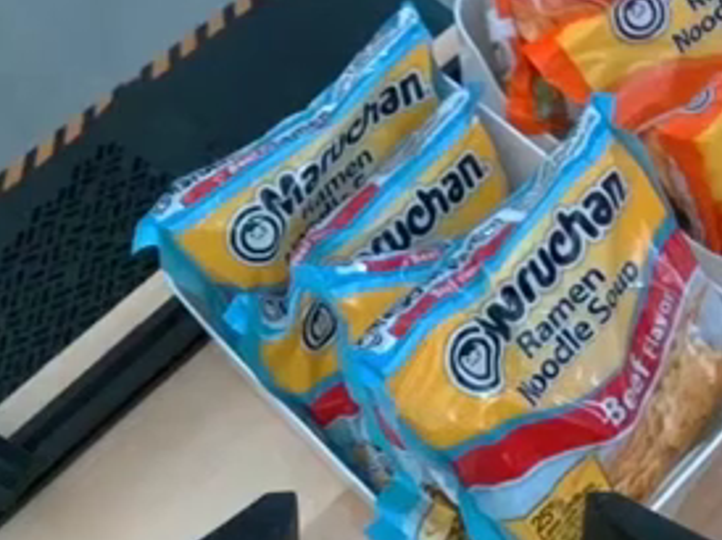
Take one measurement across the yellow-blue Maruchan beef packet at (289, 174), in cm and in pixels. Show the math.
True size: about 13.4 cm
Edge pixels: (179, 285), (429, 35)
Apparent size = sqrt((429 - 179)^2 + (285 - 35)^2) = 354 px
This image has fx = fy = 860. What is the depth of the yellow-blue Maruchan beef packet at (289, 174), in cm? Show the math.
Depth = focal length * true size / apparent size = 860 * 13.4 / 354 = 32.6 cm
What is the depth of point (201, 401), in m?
0.392
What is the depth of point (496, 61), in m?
0.370
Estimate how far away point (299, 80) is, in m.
1.447
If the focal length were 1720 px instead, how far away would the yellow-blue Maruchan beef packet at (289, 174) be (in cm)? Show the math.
Depth = focal length * true size / apparent size = 1720 * 13.4 / 354 = 65.1 cm
